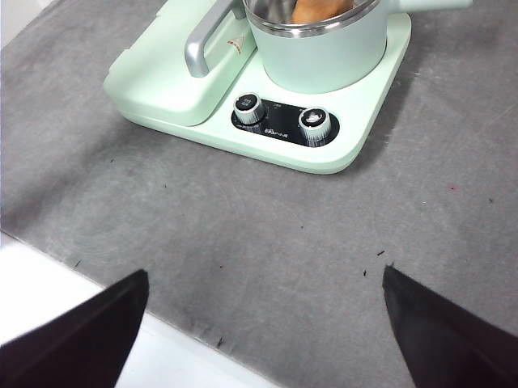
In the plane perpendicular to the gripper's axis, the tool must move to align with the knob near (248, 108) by 2 cm to the left and 1 cm up.
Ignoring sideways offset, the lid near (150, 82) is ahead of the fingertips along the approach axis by 39 cm.
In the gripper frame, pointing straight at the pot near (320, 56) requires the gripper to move up.
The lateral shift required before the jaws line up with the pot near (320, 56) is 6 cm to the right.
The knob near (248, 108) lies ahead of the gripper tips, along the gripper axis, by 32 cm.
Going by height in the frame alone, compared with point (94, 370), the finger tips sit higher.
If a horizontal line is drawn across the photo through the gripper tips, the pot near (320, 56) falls above it.
